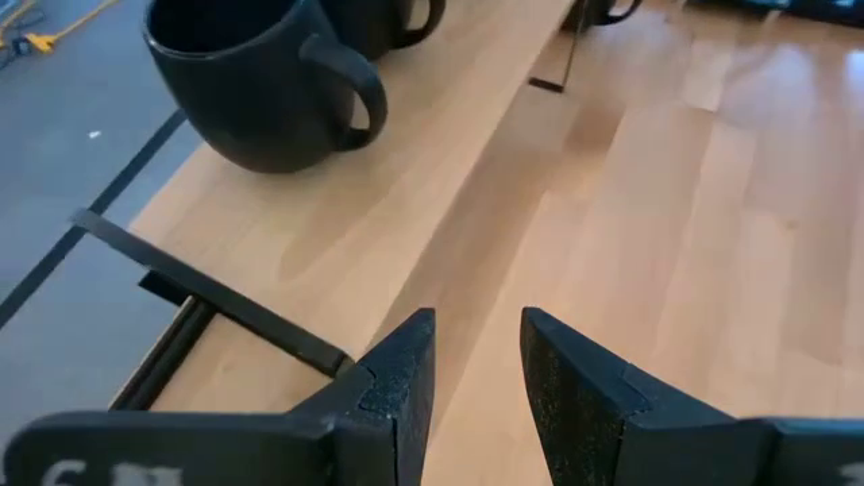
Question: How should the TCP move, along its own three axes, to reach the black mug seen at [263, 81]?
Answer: left 9.6 cm, up 5.9 cm and forward 13.4 cm

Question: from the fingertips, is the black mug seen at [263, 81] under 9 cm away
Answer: nope

